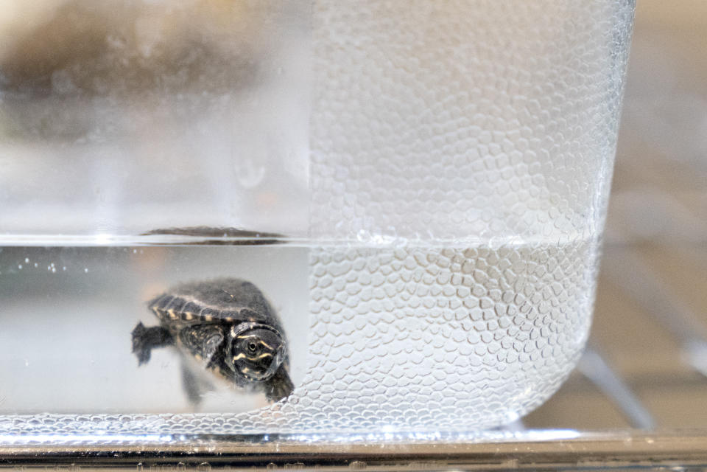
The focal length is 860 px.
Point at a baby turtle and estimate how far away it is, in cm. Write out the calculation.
Location: (221, 335)
Edge pixels: (149, 304), (289, 362)
Size in the image = √((289 - 149)² + (362 - 304)²) = 152 px
True size ≈ 2.6 cm
Distance from the camera = focal length × true size / size in the image = 860 × 2.6 / 152 = 14.7 cm
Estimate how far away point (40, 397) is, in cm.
14.5
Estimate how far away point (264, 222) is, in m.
0.15
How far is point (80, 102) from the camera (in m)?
0.15
